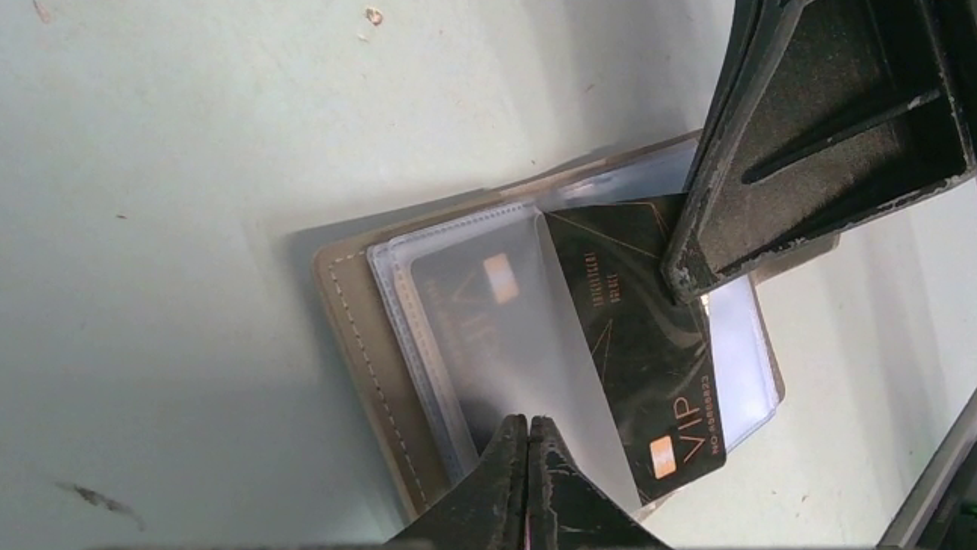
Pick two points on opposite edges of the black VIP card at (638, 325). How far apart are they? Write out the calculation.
Real span ≈ 8.2 cm
Endpoints: (614, 205), (671, 489)
Span in pixels = √((671 - 614)² + (489 - 205)²) = 290 px
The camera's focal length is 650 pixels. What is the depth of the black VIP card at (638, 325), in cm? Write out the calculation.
Depth = focal length × real span / span in pixels = 650 × 8.2 / 290 = 18.4 cm
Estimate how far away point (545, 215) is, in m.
0.166
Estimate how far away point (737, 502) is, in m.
0.235
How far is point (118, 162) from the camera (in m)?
0.112
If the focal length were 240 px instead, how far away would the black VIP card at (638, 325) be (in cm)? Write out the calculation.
Depth = focal length × real span / span in pixels = 240 × 8.2 / 290 = 6.8 cm
